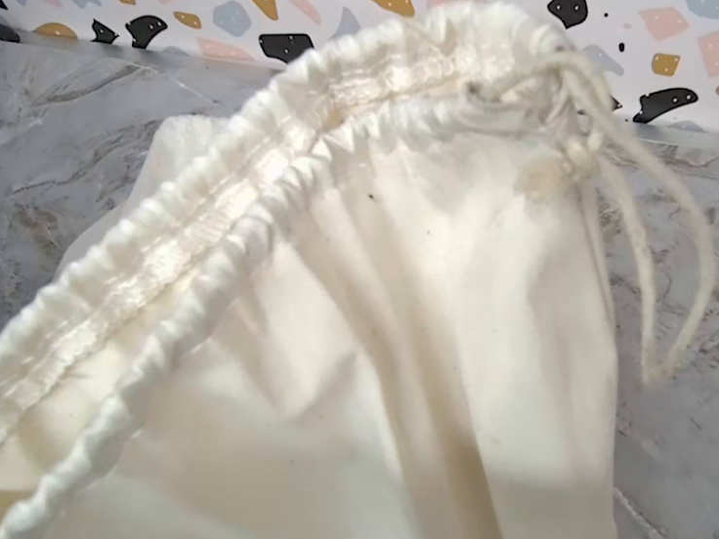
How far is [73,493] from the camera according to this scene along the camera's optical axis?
5.01 inches

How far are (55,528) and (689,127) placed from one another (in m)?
0.539

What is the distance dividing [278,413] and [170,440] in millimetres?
21

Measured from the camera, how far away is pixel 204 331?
12.8cm

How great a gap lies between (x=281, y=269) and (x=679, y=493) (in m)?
0.312

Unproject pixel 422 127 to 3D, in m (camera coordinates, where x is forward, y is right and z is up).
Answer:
(0.141, 0.014, 0.028)

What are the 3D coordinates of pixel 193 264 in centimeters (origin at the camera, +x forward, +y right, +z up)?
(13.9, -3.2, 0.1)

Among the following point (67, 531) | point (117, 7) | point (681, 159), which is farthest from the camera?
point (117, 7)

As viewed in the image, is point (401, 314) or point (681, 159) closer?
point (401, 314)

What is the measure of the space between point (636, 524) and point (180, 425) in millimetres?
300

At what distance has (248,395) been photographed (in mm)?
140

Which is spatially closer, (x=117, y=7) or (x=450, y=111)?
(x=450, y=111)

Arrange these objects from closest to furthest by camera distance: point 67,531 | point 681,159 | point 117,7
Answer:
point 67,531
point 681,159
point 117,7

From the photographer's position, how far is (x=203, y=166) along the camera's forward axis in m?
0.138

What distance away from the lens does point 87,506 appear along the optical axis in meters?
0.134

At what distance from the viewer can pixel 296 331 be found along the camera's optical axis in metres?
0.142

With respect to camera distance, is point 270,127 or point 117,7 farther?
point 117,7

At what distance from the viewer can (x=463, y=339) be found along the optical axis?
0.154m

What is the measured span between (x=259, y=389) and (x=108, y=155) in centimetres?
49.5

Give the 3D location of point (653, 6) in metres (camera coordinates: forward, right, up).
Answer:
(0.477, 0.225, 0.187)

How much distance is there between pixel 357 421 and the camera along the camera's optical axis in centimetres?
14.8

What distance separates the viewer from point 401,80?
14.0 centimetres

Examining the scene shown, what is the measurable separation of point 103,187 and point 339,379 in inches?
18.54
